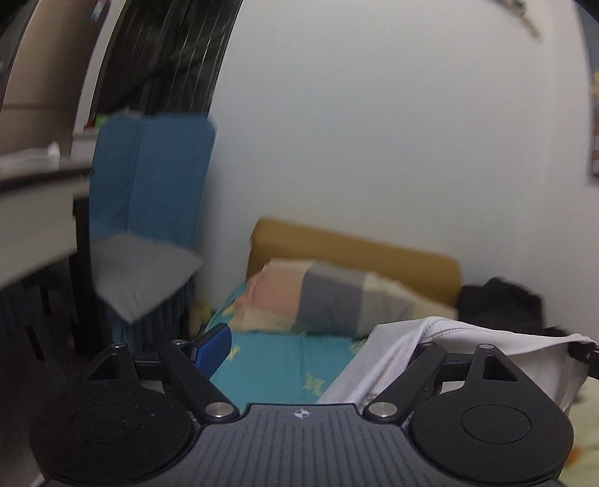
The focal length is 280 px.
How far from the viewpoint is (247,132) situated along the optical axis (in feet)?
3.332

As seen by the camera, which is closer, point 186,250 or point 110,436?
point 110,436

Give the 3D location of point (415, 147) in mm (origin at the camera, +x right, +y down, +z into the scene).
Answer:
(438, -440, 948)

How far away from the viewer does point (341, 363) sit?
55.6cm

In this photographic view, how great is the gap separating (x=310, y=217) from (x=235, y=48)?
824 millimetres

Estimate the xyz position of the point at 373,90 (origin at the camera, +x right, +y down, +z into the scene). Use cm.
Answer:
(27.7, -65.9, 90.7)

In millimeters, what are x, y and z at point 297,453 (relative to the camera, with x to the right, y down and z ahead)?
(-1, 38, 47)

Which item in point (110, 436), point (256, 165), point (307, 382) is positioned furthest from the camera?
point (256, 165)

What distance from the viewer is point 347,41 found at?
852mm

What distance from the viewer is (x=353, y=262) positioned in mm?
923

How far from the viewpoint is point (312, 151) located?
1.006 meters

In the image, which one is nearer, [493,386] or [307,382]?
[493,386]

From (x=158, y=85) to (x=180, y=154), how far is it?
2.257 ft

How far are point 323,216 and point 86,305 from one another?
2.853 ft

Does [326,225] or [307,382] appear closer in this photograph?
[307,382]

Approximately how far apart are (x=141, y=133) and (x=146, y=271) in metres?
0.608

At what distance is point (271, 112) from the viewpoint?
98.1cm

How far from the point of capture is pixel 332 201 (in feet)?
3.438

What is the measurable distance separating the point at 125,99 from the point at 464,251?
6.049 ft

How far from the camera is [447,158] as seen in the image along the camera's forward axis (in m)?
0.940

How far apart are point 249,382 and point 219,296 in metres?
0.811

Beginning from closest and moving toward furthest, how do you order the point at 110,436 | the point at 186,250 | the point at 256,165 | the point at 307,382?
1. the point at 110,436
2. the point at 307,382
3. the point at 186,250
4. the point at 256,165

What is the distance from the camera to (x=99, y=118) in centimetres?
106.3
